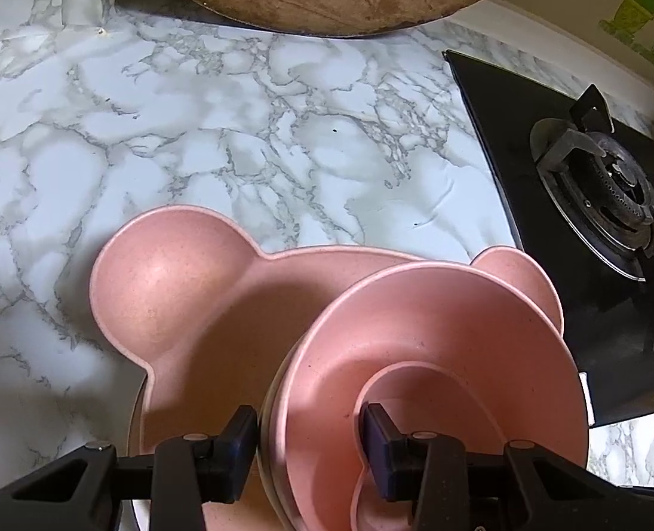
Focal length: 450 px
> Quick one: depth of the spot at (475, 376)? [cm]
approximately 16.1 cm
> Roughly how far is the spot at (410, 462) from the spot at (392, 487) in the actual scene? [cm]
approximately 0.7 cm
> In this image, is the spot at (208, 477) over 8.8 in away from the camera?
no
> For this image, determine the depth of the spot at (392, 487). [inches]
approximately 3.7 in
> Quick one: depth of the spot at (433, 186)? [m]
approximately 0.338 m
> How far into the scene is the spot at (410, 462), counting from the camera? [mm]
approximately 95 mm
